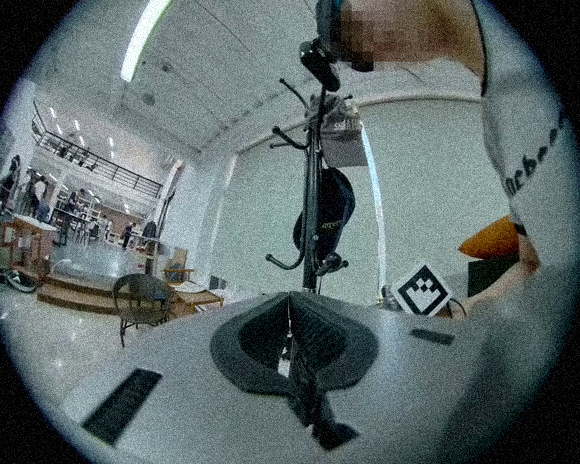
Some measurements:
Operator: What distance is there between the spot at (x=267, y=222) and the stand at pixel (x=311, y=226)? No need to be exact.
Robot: 1.0m.
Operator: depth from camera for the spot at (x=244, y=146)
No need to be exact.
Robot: 1.8m.
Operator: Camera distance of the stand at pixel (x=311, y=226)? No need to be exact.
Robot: 0.3m.
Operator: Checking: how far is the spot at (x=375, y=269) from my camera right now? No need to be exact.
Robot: 0.7m.
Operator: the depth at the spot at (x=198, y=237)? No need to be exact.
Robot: 1.5m.
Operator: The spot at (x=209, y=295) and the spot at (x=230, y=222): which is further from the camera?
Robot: The spot at (x=230, y=222).
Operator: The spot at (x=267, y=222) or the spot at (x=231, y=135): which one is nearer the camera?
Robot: The spot at (x=267, y=222).
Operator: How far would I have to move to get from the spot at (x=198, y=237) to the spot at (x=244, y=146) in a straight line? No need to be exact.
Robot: 1.5m.
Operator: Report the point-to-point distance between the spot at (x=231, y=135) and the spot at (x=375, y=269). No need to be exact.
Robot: 2.4m.
